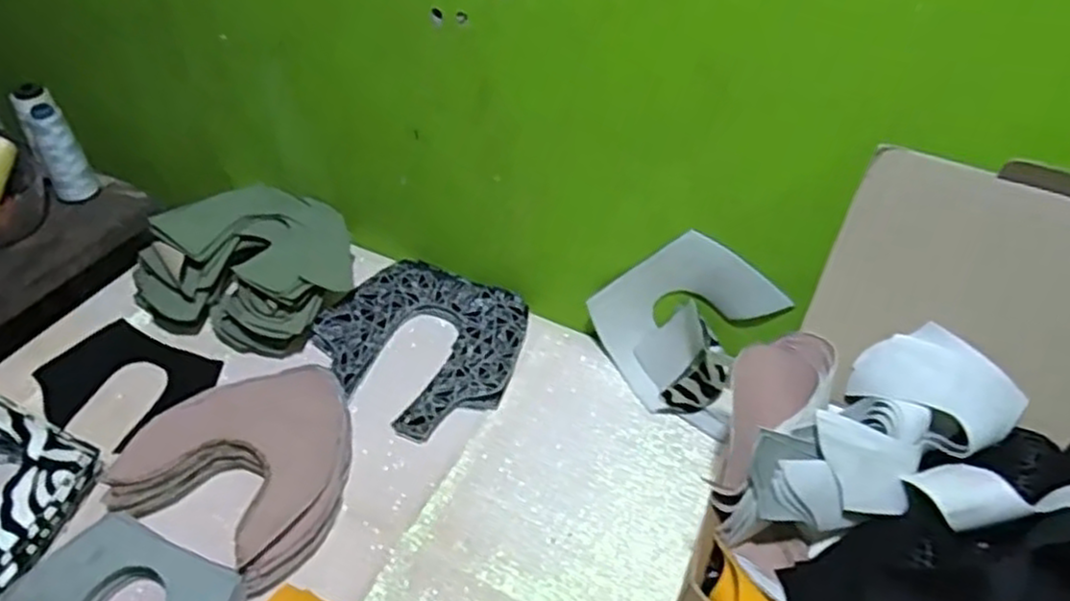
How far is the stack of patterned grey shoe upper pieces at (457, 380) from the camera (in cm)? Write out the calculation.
Edge pixels: (316, 319), (508, 382)
Actual size ≈ 19.7 cm
Apparent size = sqrt((508 - 316)^2 + (382 - 319)^2) = 202 px
Focal length ≈ 750 px
Depth = focal length * actual size / apparent size = 750 * 19.7 / 202 = 73.1 cm
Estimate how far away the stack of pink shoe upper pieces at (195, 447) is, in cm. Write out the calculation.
Edge pixels: (344, 395), (235, 567)
Actual size ≈ 16.9 cm
Apparent size = sqrt((344 - 235)^2 + (567 - 395)^2) = 204 px
Depth = focal length * actual size / apparent size = 750 * 16.9 / 204 = 62.1 cm
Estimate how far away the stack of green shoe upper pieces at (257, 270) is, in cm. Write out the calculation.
Edge pixels: (134, 271), (353, 270)
Actual size ≈ 22.2 cm
Apparent size = sqrt((353 - 134)^2 + (271 - 270)^2) = 219 px
Depth = focal length * actual size / apparent size = 750 * 22.2 / 219 = 76.0 cm
